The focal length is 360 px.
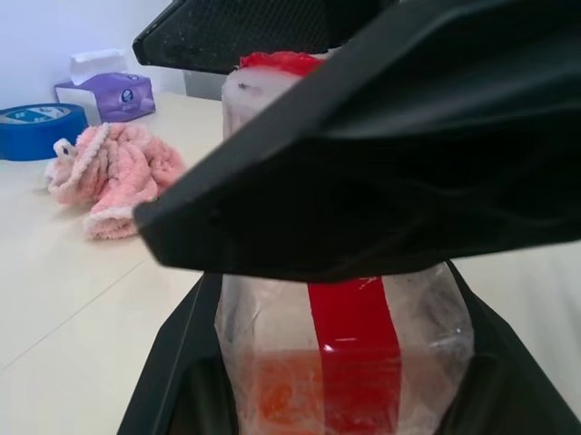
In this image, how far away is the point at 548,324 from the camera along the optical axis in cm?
24.4

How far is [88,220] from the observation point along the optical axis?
0.304 metres

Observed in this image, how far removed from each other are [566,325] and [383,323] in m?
0.260

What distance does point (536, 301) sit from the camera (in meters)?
0.262

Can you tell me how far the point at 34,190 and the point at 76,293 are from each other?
0.199 m

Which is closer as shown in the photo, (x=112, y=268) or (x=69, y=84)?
(x=112, y=268)

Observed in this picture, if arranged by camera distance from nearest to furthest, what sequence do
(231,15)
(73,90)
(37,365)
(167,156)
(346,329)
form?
(346,329), (231,15), (37,365), (167,156), (73,90)

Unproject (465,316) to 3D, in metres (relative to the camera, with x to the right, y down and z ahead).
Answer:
(0.031, 0.017, 0.063)

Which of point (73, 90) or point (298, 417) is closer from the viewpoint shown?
point (298, 417)

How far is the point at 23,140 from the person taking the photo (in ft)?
1.516

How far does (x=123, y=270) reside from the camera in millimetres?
287

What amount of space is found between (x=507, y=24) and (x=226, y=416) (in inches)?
2.82

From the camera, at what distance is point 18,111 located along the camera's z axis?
511 millimetres

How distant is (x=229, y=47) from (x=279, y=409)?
8.4 cm

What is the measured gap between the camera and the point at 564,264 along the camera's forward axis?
296 mm

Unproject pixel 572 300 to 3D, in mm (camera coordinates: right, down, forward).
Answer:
(210, 61, 263)

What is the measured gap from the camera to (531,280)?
0.918 ft

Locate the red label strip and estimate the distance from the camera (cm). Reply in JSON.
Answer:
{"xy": [349, 349], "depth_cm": 5.7}
